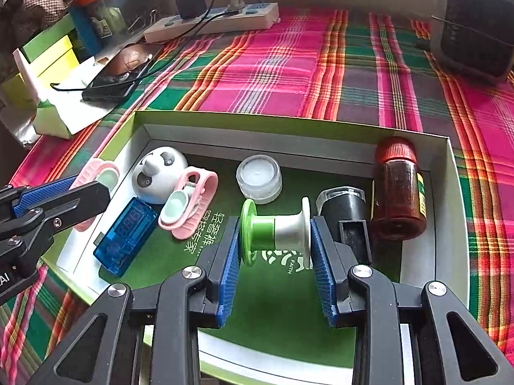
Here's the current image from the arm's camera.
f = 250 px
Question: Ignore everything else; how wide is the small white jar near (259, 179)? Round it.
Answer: 3 cm

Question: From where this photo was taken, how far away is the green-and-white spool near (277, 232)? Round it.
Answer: 11 cm

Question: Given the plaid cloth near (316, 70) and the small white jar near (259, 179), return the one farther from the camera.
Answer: The plaid cloth

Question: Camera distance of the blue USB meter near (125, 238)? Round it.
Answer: 14 cm

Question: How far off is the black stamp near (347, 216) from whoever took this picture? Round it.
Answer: 12 cm

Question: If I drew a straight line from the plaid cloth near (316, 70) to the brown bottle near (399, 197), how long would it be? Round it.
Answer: 18 cm

